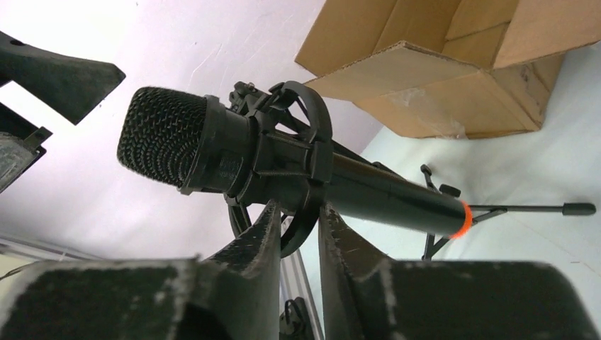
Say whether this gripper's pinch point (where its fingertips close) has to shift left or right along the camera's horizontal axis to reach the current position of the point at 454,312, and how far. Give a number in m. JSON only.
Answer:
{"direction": "right", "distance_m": 0.016}

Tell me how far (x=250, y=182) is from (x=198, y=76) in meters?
0.455

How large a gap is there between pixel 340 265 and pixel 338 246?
0.017 metres

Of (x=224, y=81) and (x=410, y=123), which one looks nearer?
(x=410, y=123)

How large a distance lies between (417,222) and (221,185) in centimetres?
13.6

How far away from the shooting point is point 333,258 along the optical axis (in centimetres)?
7.8

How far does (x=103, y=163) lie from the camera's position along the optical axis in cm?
57.3

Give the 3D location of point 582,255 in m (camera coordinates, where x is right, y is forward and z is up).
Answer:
(0.240, 0.259, -0.072)

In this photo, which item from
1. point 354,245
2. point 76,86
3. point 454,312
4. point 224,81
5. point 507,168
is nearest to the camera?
point 454,312

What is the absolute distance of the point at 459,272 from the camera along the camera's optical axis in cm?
3.4

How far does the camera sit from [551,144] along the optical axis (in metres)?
0.319

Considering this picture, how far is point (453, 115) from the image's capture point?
37.1cm

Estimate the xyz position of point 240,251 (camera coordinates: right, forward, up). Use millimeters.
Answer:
(-17, 84, -22)

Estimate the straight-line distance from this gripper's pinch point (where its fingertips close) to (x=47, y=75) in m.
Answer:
0.226

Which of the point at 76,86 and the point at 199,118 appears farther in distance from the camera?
the point at 76,86

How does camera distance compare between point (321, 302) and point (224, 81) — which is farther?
point (224, 81)

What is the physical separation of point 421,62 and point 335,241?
22.6 cm

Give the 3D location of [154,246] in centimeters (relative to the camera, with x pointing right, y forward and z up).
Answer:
(-34.1, 69.7, -17.4)

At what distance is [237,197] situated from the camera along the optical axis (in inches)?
5.78

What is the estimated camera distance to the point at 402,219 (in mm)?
199

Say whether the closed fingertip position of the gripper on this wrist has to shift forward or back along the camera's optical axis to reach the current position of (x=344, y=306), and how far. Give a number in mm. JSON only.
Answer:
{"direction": "back", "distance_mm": 98}

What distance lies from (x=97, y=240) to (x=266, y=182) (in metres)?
0.685

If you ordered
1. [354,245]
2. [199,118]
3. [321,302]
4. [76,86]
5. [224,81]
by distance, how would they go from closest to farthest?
[354,245] < [199,118] < [76,86] < [321,302] < [224,81]

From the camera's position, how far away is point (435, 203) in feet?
0.689

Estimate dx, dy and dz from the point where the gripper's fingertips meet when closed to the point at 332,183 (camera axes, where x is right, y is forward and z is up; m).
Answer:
(0.016, 0.011, 0.011)

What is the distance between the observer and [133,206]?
0.633 meters

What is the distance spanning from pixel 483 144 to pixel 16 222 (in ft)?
2.743
